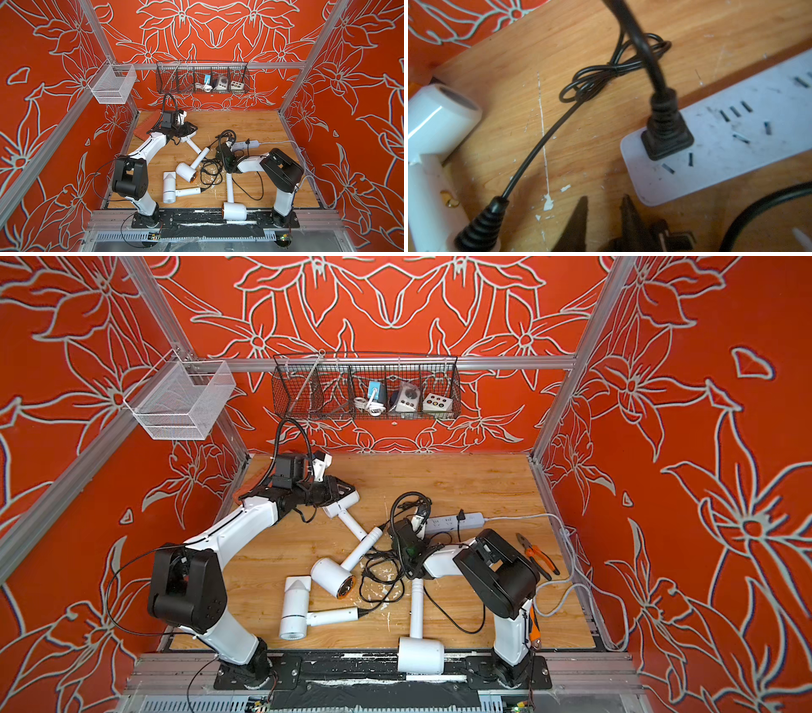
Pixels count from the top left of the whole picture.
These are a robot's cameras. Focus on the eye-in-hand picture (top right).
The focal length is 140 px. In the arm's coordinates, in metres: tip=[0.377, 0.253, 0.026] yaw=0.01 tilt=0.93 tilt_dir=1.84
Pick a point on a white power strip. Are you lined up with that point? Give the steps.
White power strip: at (735, 141)
Where the gripper would land if it went straight down: (614, 201)
Error right in the picture ~ 0.078 m
Error up in the picture ~ 0.031 m
Picture right, in the arm's axes = (cos(yaw), sin(yaw)) = (cos(0.01), sin(0.01)) = (1.000, 0.010)
Picture up, in the arm's axes = (-sin(yaw), cos(yaw)) = (-0.010, 1.000)
Move = error right * picture right + error up * picture up = 0.078 * (1.000, 0.010) + 0.031 * (-0.010, 1.000) = (0.078, 0.032) m
Target = tip + move = (0.377, 0.253) + (0.078, 0.032) = (0.455, 0.285) m
Distance to move = sqrt(0.078**2 + 0.032**2) = 0.084 m
Lined up (within 0.02 m)? 0.084 >= 0.02, so no
